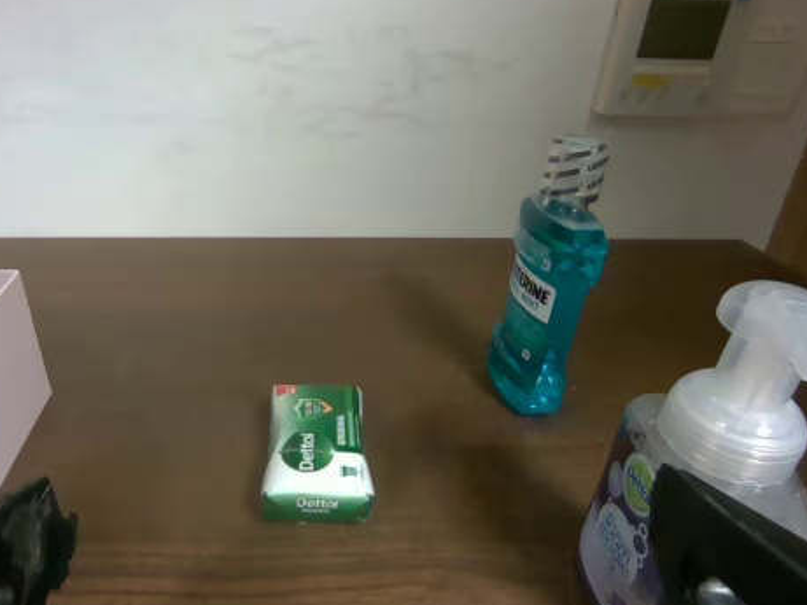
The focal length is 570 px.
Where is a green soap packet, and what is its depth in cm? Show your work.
Position in the image: (315, 492)
Opposite edges: (270, 453), (363, 453)
Size in pixels = 363 - 270 = 93 px
True size ~ 4.9 cm
Distance = focal length * true size / size in pixels = 570 * 4.9 / 93 = 30.0 cm
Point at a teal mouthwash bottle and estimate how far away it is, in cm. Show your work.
Position in the image: (561, 238)
Opposite edges: (525, 413), (583, 139)
Size in pixels = sqrt((583 - 525)**2 + (413 - 139)**2) = 280 px
True size ~ 17.5 cm
Distance = focal length * true size / size in pixels = 570 * 17.5 / 280 = 35.6 cm
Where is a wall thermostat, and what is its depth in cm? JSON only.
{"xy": [709, 48], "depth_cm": 56.1}
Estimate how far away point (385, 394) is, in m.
0.395
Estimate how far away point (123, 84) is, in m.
0.540
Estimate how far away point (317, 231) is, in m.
0.632
